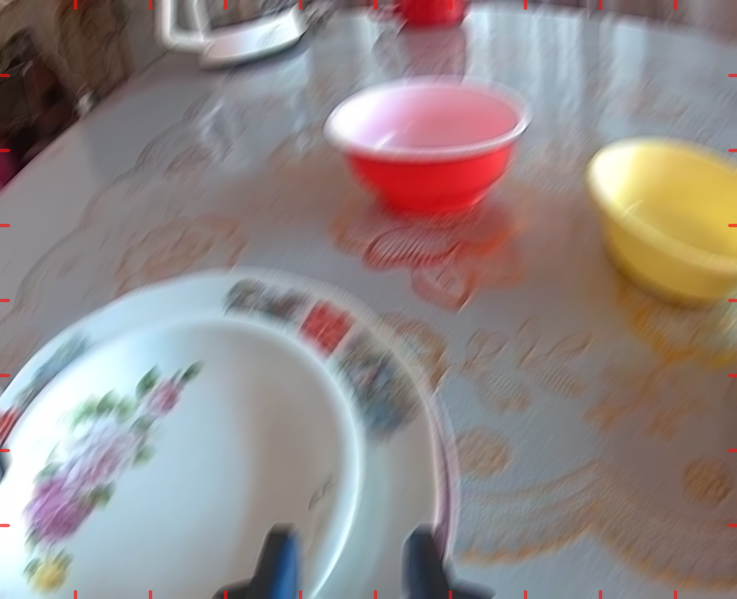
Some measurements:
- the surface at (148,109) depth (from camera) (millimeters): 571
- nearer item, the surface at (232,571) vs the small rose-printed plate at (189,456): surface at (232,571)
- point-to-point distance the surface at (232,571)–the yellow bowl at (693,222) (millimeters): 301
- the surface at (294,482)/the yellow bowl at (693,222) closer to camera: surface at (294,482)
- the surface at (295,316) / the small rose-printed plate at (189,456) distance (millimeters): 69
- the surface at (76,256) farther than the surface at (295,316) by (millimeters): 140
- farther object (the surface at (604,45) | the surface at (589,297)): surface at (604,45)
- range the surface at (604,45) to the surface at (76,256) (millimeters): 590
